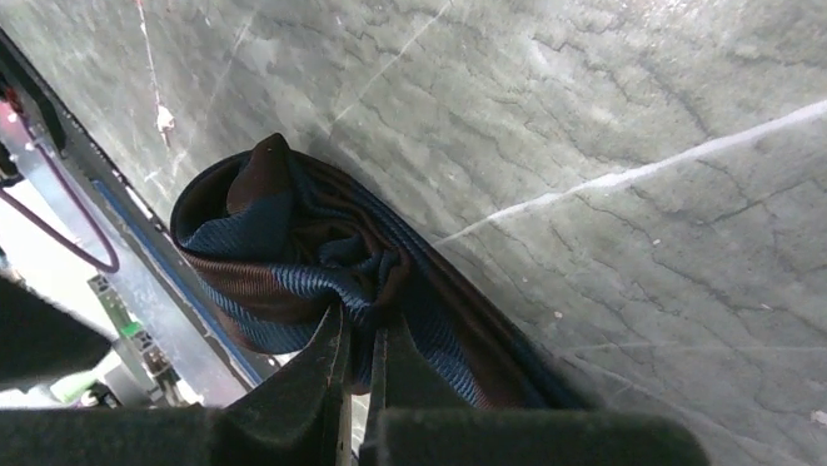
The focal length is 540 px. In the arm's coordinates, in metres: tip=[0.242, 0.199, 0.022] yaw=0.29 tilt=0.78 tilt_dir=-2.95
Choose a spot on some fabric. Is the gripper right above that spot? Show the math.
Fabric: pixel (275, 242)
Where the gripper would land: (410, 283)
Offset right in the image ≈ -0.022 m
Offset up in the image ≈ 0.020 m
Image right, in the arm's axes = (cos(yaw), sin(yaw)) = (cos(0.29), sin(0.29)) = (0.958, 0.286)
Image up, in the arm's axes = (-sin(yaw), cos(yaw)) = (-0.286, 0.958)
Move = offset right * image right + offset up * image up = -0.022 * (0.958, 0.286) + 0.020 * (-0.286, 0.958) = (-0.027, 0.013) m
New position = tip + move = (0.242, 0.199) + (-0.027, 0.013) = (0.215, 0.212) m
Distance to move = sqrt((-0.027)^2 + 0.013^2) = 0.030 m
Lined up (within 0.02 m)? 0.030 >= 0.02, so no
